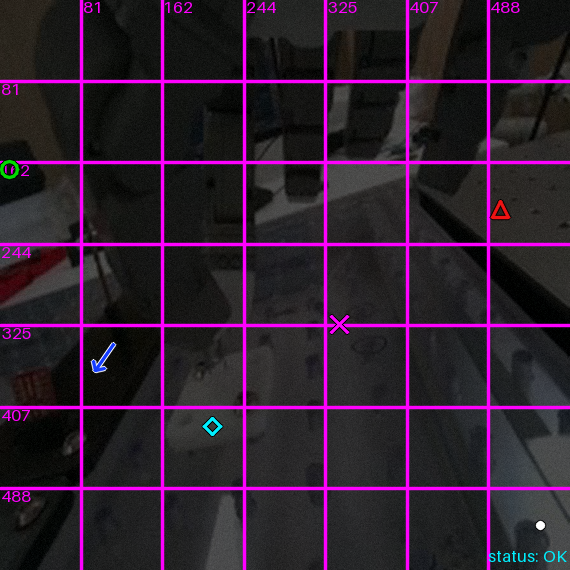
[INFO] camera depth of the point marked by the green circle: 1141mm
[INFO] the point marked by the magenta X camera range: 171mm
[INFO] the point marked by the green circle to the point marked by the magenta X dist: 1390mm
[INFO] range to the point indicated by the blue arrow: 190mm
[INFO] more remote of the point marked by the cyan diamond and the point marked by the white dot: The point marked by the cyan diamond
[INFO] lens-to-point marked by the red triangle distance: 225mm
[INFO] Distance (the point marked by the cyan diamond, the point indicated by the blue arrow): 99mm
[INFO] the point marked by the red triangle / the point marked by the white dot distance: 183mm
